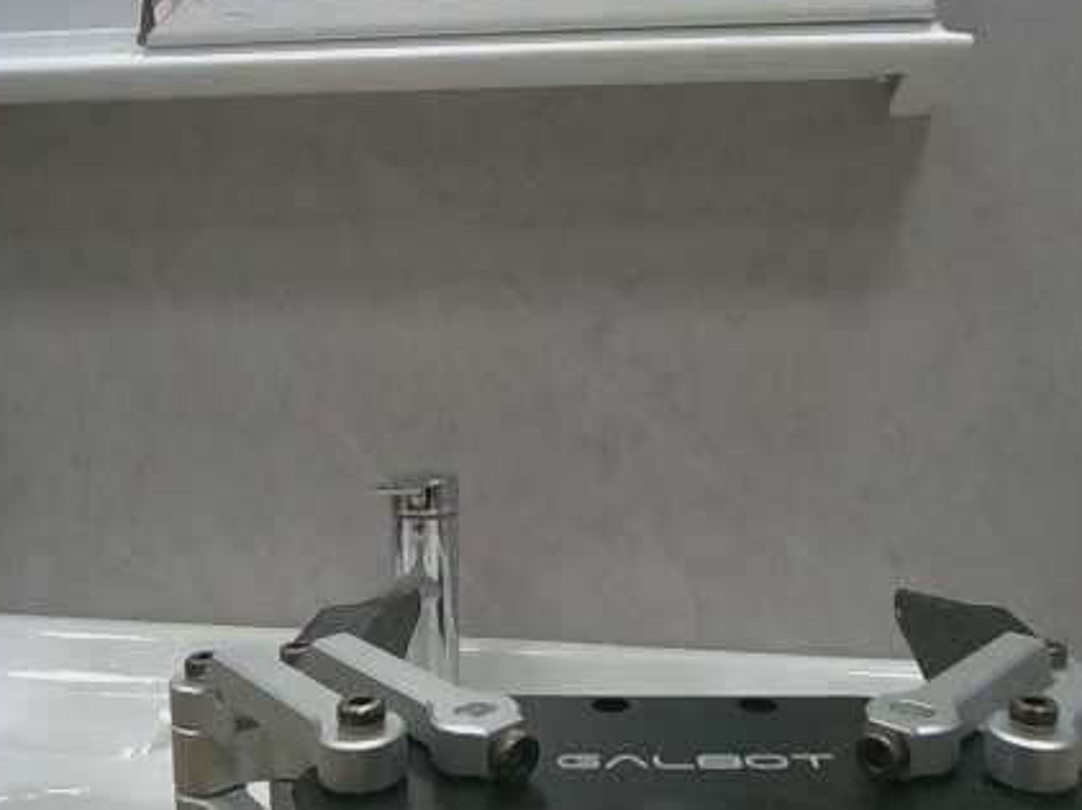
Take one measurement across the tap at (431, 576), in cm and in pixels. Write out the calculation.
Physical size ≈ 4.1 cm
Edges: (393, 576), (457, 576)
Size in the image = 457 − 393 = 64 px
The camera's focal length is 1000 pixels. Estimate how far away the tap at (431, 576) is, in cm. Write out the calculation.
Distance = focal length × physical size / size in the image = 1000 × 4.1 / 64 = 64.1 cm
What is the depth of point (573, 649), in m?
0.68
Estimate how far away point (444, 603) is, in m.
0.62
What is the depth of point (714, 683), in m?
0.65
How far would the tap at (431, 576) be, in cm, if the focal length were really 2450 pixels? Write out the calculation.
Distance = focal length × physical size / size in the image = 2450 × 4.1 / 64 = 157.0 cm
